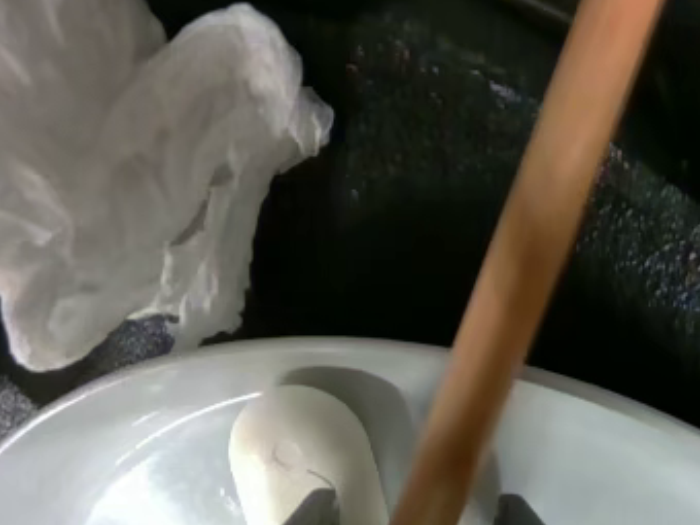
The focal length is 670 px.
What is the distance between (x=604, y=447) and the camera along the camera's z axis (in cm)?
8.4

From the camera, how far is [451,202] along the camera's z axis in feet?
0.314

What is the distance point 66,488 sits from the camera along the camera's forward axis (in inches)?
4.66

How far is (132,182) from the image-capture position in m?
0.091

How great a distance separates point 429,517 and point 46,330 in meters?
0.054

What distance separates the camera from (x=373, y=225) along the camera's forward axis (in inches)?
3.94

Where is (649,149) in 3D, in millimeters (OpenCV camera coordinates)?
(38, -14, 82)

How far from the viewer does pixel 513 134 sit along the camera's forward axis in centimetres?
9.0

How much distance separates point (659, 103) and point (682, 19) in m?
0.011

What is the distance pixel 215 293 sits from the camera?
96 millimetres

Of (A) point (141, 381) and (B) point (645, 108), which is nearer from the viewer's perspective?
(B) point (645, 108)

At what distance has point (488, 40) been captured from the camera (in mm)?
86

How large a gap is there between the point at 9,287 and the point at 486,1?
0.221 feet

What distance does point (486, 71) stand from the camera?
0.293 ft

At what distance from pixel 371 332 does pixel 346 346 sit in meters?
0.012

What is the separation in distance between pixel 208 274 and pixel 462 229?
3.6 cm

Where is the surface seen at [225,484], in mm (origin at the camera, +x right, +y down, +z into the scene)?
(-20, 37, 111)

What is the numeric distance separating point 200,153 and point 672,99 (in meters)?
0.062

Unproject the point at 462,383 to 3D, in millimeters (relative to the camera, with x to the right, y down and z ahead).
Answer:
(14, 15, 82)
